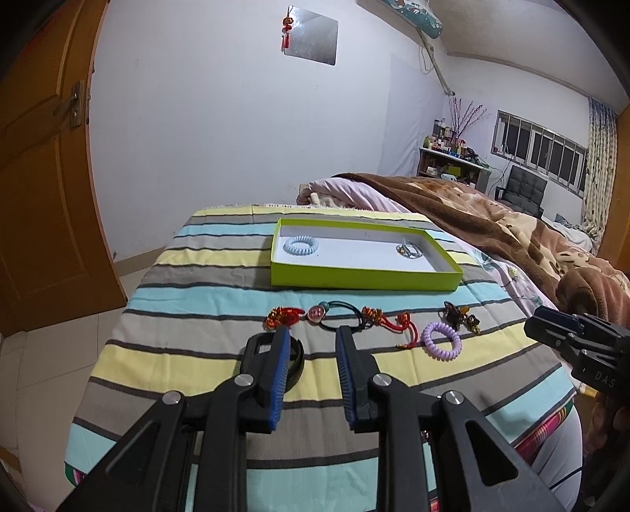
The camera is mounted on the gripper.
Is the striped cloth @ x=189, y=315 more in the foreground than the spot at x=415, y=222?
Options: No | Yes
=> Yes
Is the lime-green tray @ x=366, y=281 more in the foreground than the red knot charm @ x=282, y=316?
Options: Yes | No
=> No
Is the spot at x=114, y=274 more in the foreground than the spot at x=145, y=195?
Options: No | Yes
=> Yes
